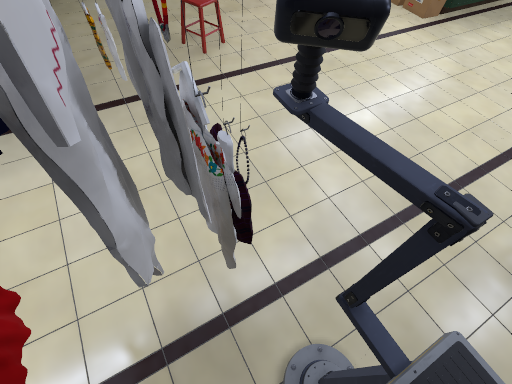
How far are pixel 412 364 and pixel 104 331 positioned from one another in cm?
140.5

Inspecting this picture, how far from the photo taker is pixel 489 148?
2.327m

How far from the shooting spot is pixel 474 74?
120.08 inches

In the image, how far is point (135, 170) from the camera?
6.405ft

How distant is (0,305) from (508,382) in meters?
2.180

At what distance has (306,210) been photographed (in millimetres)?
1840

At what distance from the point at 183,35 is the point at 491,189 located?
325.8 centimetres

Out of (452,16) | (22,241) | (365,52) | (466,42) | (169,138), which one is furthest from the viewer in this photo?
(452,16)

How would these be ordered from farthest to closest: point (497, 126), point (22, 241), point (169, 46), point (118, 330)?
point (169, 46) → point (497, 126) → point (22, 241) → point (118, 330)

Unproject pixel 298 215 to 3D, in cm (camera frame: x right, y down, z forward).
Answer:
(28.7, 15.9, 181.2)

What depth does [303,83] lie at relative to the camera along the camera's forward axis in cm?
34.4

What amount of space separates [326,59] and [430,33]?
1.771 meters

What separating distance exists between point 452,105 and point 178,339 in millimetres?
3135

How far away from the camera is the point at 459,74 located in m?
3.030

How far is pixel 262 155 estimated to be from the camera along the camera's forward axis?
2.116 metres

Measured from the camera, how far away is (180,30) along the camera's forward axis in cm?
323.9

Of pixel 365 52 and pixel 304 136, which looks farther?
pixel 365 52

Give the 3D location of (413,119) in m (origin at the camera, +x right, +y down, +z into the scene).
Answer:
(1.471, -0.677, 2.503)

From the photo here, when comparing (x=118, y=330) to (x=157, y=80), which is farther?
(x=118, y=330)

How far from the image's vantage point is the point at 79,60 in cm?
273.5

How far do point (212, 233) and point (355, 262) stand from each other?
902 mm

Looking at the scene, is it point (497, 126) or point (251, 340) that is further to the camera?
point (497, 126)

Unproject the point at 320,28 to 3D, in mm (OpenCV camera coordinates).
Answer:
(54, -136, 223)
